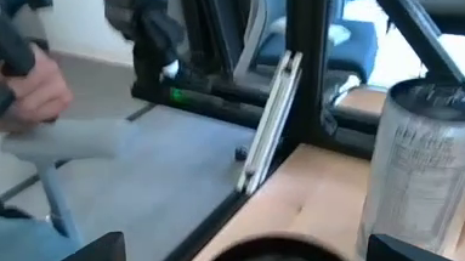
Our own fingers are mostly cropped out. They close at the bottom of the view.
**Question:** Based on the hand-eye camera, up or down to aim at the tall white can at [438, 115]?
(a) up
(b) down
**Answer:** a

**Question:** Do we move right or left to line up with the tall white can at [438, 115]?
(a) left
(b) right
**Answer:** b

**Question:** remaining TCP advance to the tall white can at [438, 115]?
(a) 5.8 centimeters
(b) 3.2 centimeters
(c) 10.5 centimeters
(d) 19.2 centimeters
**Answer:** c

